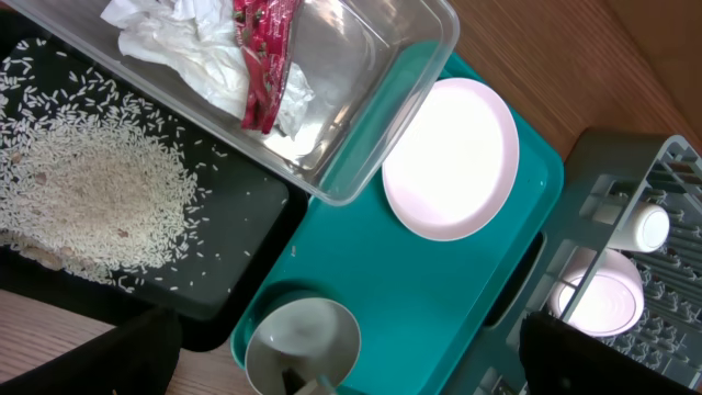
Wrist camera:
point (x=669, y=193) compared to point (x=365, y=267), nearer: point (x=365, y=267)
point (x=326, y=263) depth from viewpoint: 16 inches
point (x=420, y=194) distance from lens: 17 inches
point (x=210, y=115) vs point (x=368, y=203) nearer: point (x=210, y=115)
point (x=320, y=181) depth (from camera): 14 inches
